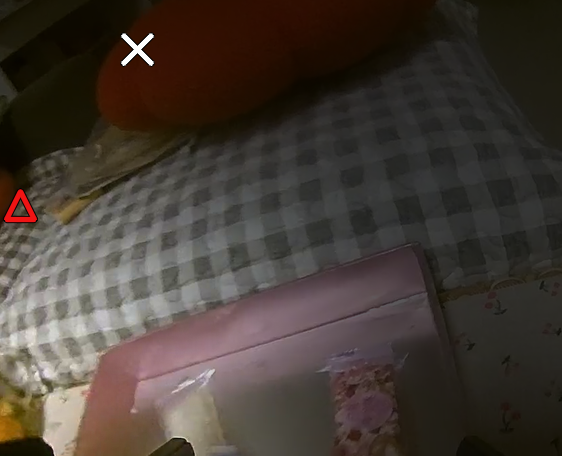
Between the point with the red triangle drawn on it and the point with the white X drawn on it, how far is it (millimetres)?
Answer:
434
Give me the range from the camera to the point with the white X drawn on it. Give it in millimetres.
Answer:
439
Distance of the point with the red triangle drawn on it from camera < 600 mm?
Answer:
no
